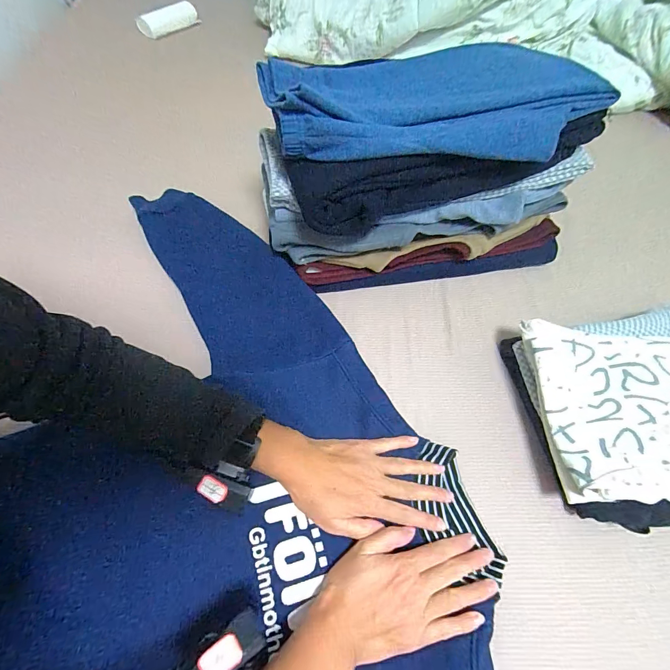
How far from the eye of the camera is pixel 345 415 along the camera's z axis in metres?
0.433

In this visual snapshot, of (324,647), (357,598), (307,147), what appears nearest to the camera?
(324,647)

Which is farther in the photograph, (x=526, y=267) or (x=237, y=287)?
(x=526, y=267)

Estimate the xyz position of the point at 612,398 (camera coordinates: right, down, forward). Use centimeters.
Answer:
(29.1, 6.7, 38.0)

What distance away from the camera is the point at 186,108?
3.462 ft

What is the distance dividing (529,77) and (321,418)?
446mm

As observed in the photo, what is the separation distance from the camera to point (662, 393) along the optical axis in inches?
14.73

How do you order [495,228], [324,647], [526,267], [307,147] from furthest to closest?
[526,267] → [495,228] → [307,147] → [324,647]

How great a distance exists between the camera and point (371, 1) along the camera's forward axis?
0.711 m

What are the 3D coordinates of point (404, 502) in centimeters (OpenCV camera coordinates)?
(7.4, 17.8, 38.5)

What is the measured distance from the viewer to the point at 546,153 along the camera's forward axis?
0.381 meters

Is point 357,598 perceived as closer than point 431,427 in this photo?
Yes

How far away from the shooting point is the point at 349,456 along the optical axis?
39.4 centimetres

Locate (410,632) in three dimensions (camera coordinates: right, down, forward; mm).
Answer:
(68, 266, 324)

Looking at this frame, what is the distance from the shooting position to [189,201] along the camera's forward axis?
0.570m

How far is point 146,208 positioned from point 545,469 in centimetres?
64.7

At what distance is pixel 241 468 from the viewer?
0.367m

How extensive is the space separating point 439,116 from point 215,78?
0.876m

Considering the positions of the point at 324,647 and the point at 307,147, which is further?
the point at 307,147

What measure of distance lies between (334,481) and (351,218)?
0.956ft

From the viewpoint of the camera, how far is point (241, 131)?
1.105m

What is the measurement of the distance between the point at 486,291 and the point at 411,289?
4.44 inches

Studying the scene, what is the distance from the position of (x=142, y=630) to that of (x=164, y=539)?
73mm
